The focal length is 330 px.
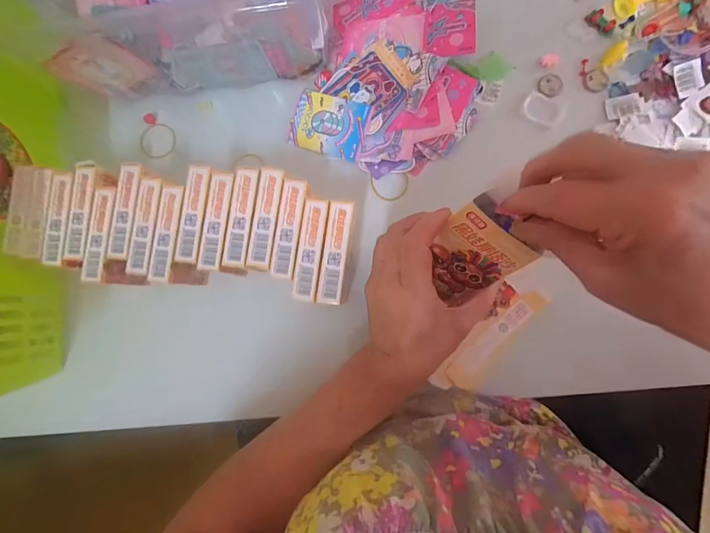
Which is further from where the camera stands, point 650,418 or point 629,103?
point 650,418

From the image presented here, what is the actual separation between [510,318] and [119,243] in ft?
1.211

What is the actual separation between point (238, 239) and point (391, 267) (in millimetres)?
143

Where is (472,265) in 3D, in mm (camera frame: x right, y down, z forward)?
(89, -1, 250)

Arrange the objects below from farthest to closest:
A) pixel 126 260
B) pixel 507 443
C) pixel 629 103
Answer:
pixel 629 103, pixel 126 260, pixel 507 443

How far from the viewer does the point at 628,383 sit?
315 mm

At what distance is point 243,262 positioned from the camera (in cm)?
28.9

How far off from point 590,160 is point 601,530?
7.75 inches

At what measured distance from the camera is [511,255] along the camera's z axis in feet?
0.760

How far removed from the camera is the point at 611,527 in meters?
0.183

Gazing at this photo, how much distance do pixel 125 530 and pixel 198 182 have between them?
54.9 cm

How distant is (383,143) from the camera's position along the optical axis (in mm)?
348

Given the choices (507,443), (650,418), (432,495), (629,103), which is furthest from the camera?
(650,418)

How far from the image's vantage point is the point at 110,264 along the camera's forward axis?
304 mm

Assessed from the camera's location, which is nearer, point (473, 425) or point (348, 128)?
point (473, 425)

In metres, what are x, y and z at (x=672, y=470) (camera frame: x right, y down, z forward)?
(0.376, 0.242, 0.391)

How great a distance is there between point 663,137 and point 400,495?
39.6 cm

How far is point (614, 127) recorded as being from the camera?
330mm

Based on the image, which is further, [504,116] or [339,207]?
[504,116]

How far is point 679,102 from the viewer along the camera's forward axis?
32.0cm

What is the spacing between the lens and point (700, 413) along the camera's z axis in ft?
1.251

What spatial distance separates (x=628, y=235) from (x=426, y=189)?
0.218m

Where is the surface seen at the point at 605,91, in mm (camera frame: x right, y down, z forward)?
(257, -179, 338)
